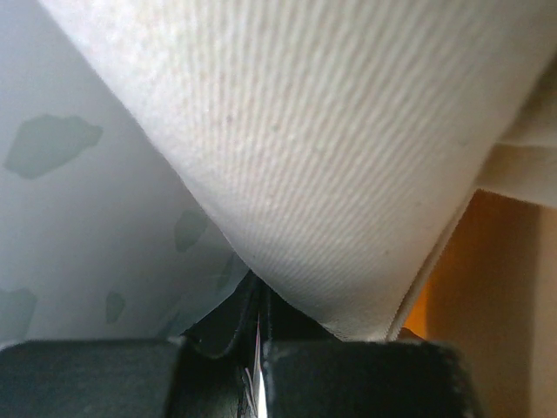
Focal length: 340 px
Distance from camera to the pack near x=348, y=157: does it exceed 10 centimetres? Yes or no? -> no
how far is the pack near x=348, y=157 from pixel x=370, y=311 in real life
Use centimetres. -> 6 centimetres
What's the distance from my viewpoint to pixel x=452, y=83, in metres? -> 0.04 metres
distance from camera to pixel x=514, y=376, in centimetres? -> 10 centimetres
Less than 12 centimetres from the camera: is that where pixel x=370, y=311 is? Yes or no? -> yes
